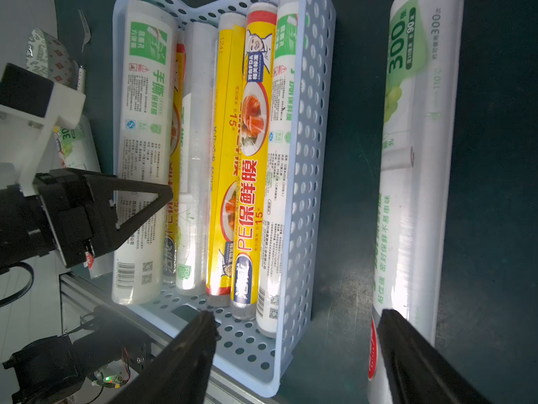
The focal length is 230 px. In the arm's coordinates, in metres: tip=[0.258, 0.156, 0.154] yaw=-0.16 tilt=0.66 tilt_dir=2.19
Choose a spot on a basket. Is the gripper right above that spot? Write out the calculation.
Basket: pixel (253, 357)
Where the gripper would land: (366, 253)
Offset right in the picture: about -0.089 m
Offset up in the picture: about -0.088 m
Picture right, in the arm's axes = (cos(yaw), sin(yaw)) = (cos(-0.16), sin(-0.16)) = (0.987, -0.159)
Picture up, in the arm's axes = (-sin(yaw), cos(yaw)) = (0.159, 0.987)
Move = offset right * picture right + offset up * picture up = -0.089 * (0.987, -0.159) + (-0.088) * (0.159, 0.987) = (-0.102, -0.073) m
New position = tip + move = (0.258, 0.156) + (-0.102, -0.073) = (0.156, 0.083) m
Length of the move = sqrt((-0.102)^2 + (-0.073)^2) = 0.125 m
Lined up (within 0.02 m)? 0.125 >= 0.02, so no
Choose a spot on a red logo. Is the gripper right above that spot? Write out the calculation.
Red logo: pixel (372, 364)
Where the gripper would land: (366, 253)
Offset right in the picture: about 0.012 m
Offset up in the picture: about -0.078 m
Picture right, in the arm's axes = (cos(yaw), sin(yaw)) = (cos(-0.16), sin(-0.16)) = (0.987, -0.159)
Picture up, in the arm's axes = (-sin(yaw), cos(yaw)) = (0.159, 0.987)
Move = offset right * picture right + offset up * picture up = 0.012 * (0.987, -0.159) + (-0.078) * (0.159, 0.987) = (-0.001, -0.079) m
New position = tip + move = (0.258, 0.156) + (-0.001, -0.079) = (0.257, 0.077) m
Length of the move = sqrt((-0.001)^2 + (-0.079)^2) = 0.079 m
Lined up (within 0.02 m)? 0.079 >= 0.02, so no
